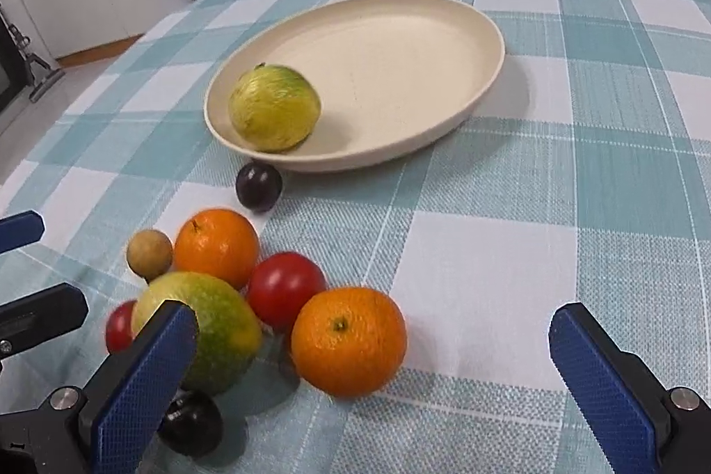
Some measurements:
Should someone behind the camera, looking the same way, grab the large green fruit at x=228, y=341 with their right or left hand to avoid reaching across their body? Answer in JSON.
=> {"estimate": "left"}
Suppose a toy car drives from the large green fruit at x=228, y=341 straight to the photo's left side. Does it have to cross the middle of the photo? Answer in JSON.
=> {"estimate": "no"}
